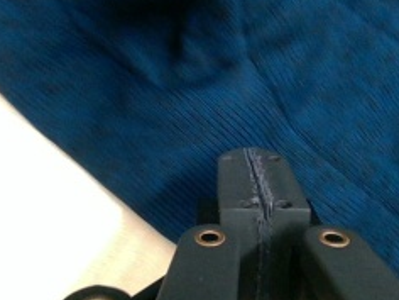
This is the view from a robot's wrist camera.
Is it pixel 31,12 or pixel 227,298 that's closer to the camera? pixel 227,298
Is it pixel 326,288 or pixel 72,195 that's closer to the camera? pixel 326,288
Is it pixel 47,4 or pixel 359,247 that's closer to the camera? pixel 359,247
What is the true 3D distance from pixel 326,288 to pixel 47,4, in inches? roughly 5.2 in
